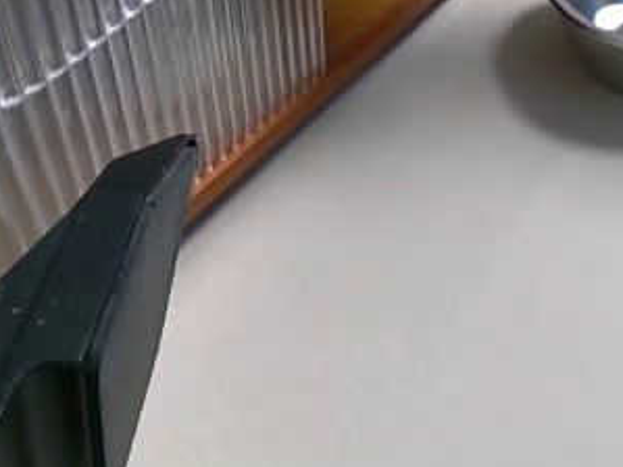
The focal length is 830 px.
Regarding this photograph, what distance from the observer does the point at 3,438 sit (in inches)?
2.71

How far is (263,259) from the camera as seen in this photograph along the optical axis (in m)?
0.30

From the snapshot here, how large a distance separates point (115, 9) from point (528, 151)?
181 mm

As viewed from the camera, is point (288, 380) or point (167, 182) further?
point (288, 380)

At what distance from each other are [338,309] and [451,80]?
147 millimetres

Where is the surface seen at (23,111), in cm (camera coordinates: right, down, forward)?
(-7.8, -3.3, 22.6)

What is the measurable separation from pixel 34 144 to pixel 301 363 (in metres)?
0.10

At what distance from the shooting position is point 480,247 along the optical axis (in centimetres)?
30.0

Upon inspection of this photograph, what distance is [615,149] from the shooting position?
1.094 ft

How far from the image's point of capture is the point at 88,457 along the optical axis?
0.08 meters

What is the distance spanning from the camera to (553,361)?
26.1 cm

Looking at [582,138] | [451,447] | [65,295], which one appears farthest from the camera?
[582,138]

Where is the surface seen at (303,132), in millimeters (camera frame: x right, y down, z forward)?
(-3, -44, 354)

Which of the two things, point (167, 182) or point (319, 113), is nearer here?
point (167, 182)

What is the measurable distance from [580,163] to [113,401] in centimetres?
28.4

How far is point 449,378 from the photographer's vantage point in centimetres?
26.0

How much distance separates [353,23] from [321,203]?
103 mm

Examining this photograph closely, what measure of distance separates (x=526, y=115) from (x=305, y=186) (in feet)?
0.35

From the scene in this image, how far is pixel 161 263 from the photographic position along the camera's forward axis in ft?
0.31

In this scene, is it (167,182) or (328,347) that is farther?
(328,347)

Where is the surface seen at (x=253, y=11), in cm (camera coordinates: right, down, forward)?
(-2.1, -8.1, 29.2)

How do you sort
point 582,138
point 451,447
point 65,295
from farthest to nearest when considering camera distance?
1. point 582,138
2. point 451,447
3. point 65,295

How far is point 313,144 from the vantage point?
1.141 feet
